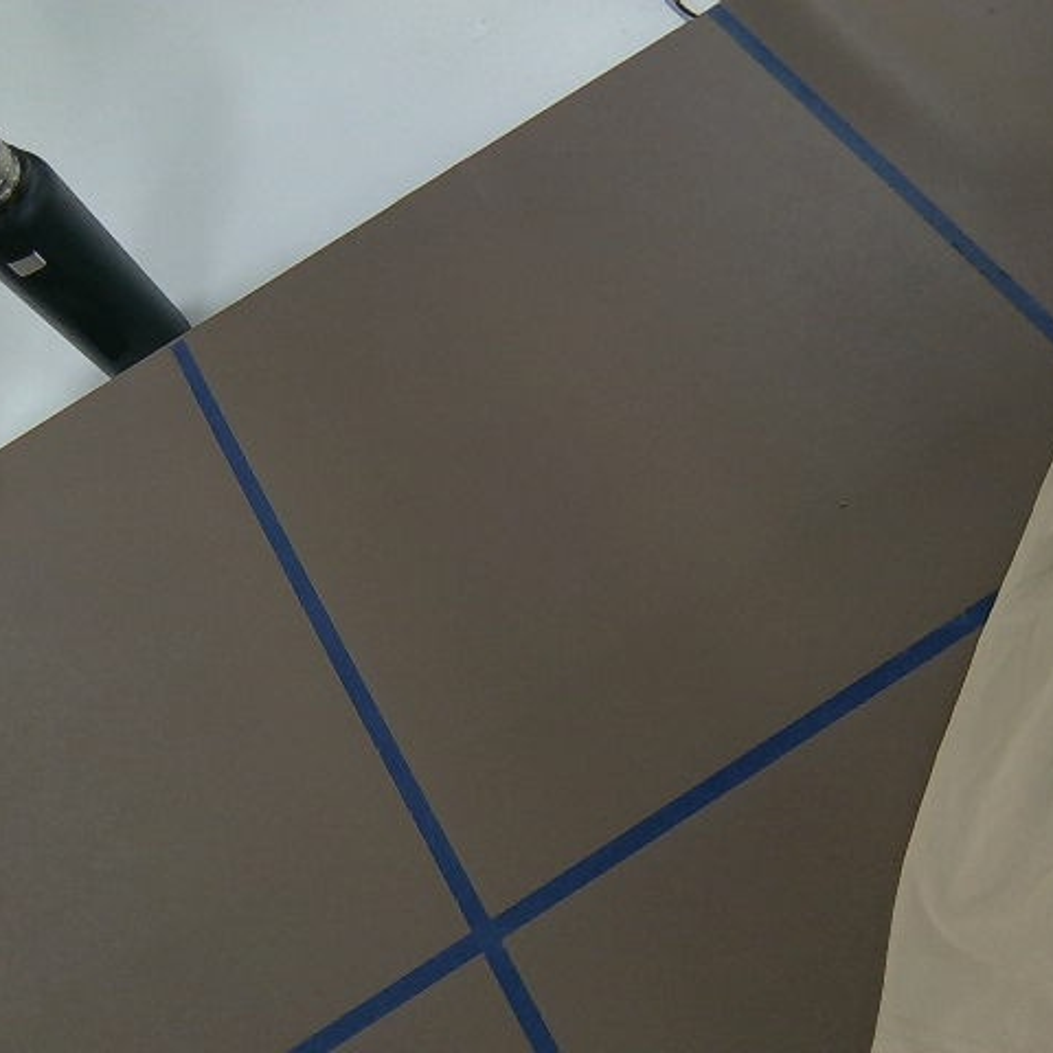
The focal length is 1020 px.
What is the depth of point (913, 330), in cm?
54.1
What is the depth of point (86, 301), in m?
0.658
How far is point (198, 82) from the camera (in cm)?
87.5
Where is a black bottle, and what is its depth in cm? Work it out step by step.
Location: (5, 202)
Endpoints: (0, 277), (76, 201)
Size in pixels = √((76 − 0)² + (277 − 201)²) = 107 px
Real size ≈ 6.5 cm
Depth = focal length × real size ÷ size in pixels = 1020 × 6.5 ÷ 107 = 62.0 cm
